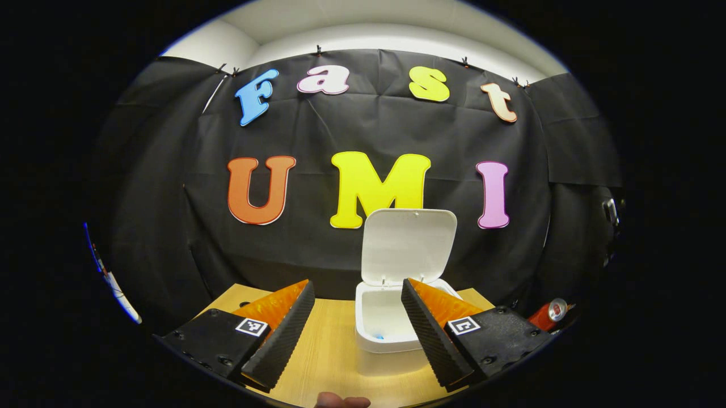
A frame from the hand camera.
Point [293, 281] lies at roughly 626 mm from the camera.
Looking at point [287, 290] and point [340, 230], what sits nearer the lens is point [287, 290].
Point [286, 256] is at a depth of 609 mm.
